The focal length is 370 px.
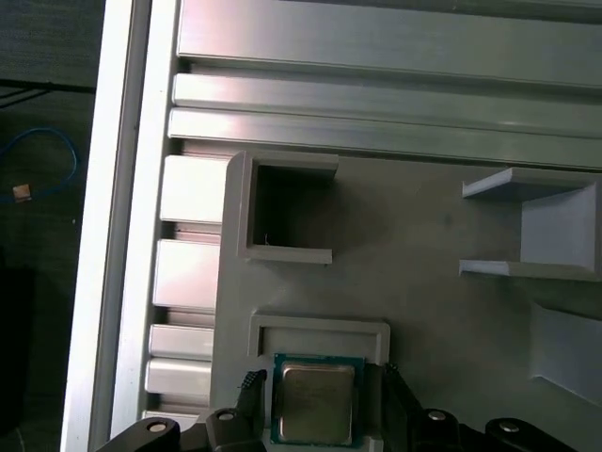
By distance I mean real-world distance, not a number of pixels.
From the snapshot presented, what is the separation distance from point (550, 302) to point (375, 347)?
8.4 cm

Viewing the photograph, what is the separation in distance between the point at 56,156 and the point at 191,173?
1100 mm

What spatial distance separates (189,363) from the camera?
0.173 metres

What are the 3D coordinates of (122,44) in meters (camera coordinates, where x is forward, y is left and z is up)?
(0.179, 0.087, 0.090)

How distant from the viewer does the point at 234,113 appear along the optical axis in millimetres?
178

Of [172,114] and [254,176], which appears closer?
[254,176]

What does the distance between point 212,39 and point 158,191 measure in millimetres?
78

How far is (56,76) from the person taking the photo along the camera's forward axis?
1.064 m

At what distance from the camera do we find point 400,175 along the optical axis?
0.169 metres

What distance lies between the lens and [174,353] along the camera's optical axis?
173 millimetres

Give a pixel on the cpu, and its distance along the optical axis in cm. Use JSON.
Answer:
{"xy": [315, 400], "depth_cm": 15.1}

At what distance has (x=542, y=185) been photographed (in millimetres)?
132

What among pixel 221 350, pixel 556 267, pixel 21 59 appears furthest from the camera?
pixel 21 59

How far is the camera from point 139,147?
17.7cm

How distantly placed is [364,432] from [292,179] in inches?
4.33

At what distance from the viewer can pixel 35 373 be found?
100.4cm

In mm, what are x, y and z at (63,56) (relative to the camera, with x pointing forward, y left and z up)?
(1067, 690, 506)

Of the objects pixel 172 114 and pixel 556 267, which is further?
pixel 172 114
